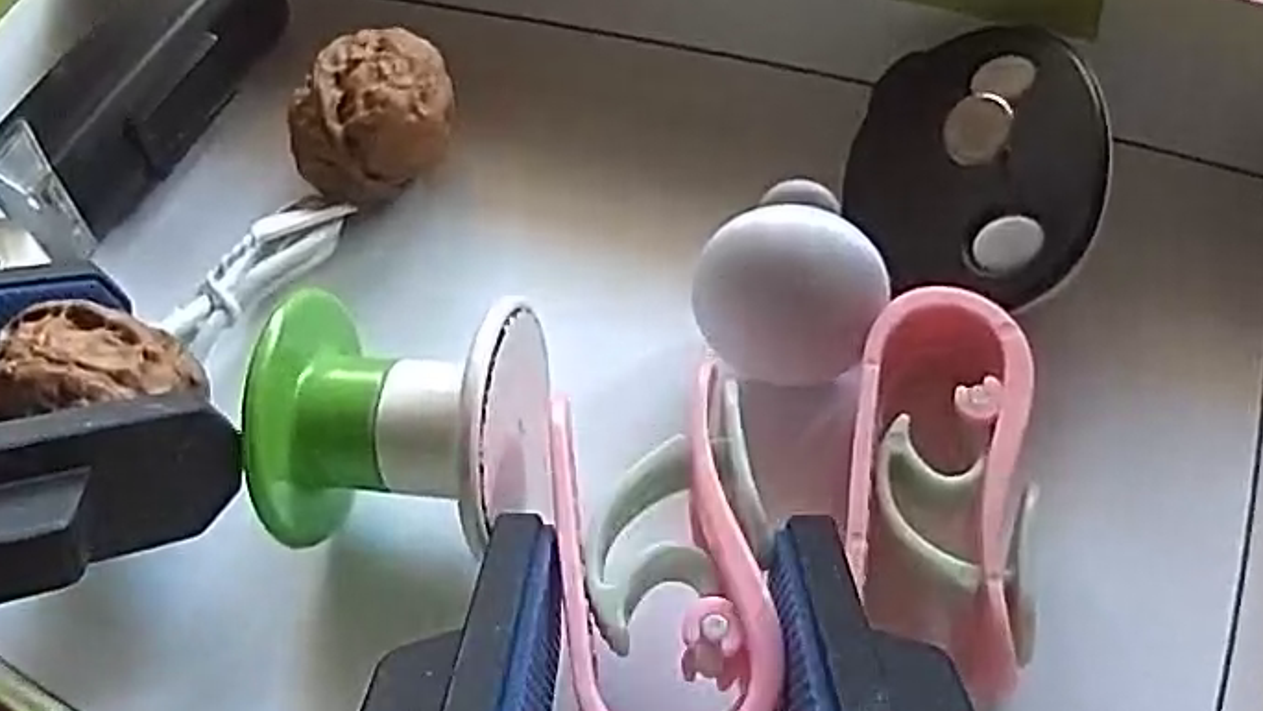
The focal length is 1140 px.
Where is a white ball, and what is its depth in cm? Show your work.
Location: (787, 287)
Endpoints: (693, 293), (890, 293)
Apparent size = 890 - 693 = 197 px
True size ≈ 2.5 cm
Distance = focal length × true size / apparent size = 1140 × 2.5 / 197 = 14.5 cm
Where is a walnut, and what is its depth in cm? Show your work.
Location: (377, 96)
Endpoints: (371, 28), (371, 204)
Apparent size = 204 - 28 = 176 px
True size ≈ 2.8 cm
Distance = focal length × true size / apparent size = 1140 × 2.8 / 176 = 18.1 cm
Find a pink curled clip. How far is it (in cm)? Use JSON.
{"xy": [735, 638], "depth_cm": 10.9}
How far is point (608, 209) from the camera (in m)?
0.177
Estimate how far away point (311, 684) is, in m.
0.136
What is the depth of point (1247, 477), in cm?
13.7
